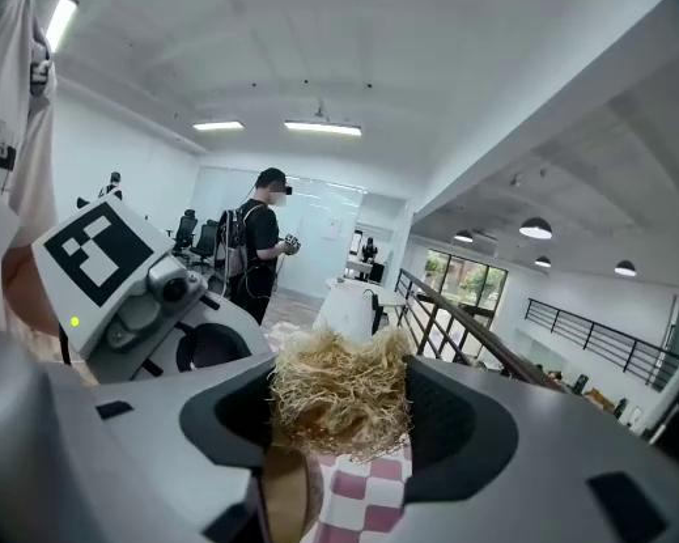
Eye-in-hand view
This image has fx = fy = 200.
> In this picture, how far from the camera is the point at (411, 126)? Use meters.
It's 2.820 meters away.
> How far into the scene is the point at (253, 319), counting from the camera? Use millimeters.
155 millimeters, roughly.
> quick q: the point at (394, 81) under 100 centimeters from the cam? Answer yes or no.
no
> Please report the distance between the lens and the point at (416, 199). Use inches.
Estimated at 135.9 inches.
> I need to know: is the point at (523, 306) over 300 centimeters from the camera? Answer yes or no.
yes
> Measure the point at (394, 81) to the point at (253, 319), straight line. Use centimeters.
Around 342.4 centimeters, point to point.
